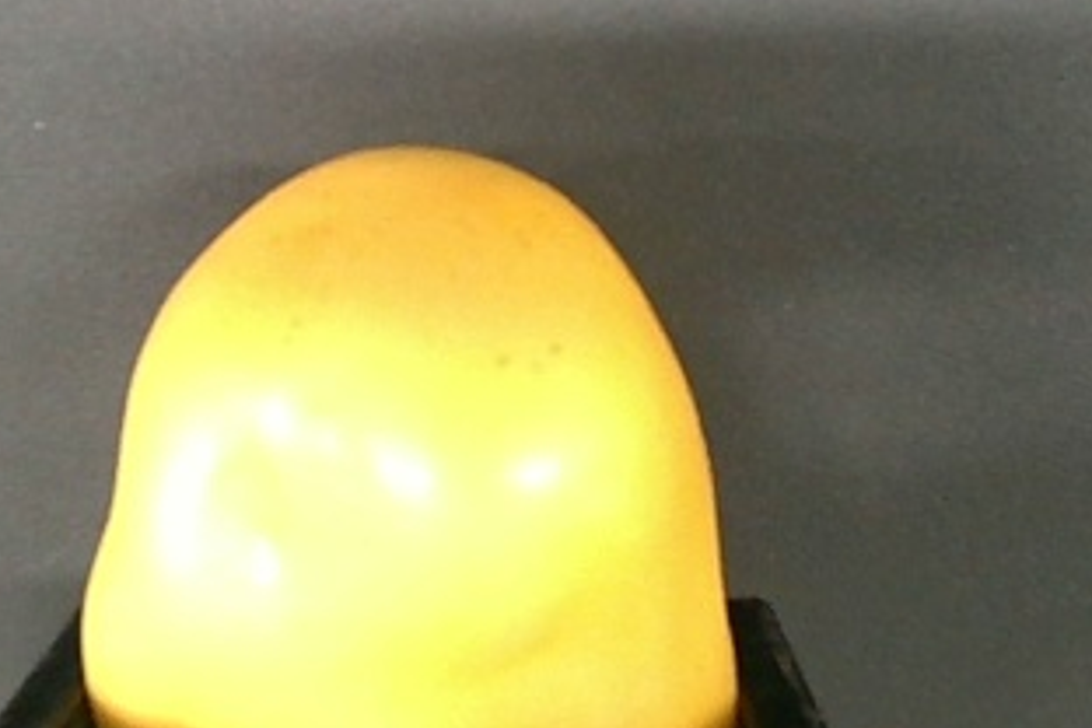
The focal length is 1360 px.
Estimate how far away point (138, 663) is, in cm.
12.5
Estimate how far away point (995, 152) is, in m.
0.158
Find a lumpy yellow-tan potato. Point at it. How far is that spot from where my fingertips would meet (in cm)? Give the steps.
Where the fingertips would meet: at (429, 720), depth ~ 16.4 cm
Lumpy yellow-tan potato: at (414, 684), depth ~ 11.6 cm
Ahead = object depth - fingertip depth = 11.6 - 16.4 = -4.8 cm
Right of the fingertips ~ 0.2 cm
Down from the fingertips ~ -2.1 cm
Total distance = sqrt(ahead**2 + right**2 + down**2) = sqrt((-4.8)**2 + 0.2**2 + (-2.1)**2) = 5.2 cm
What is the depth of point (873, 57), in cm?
15.5
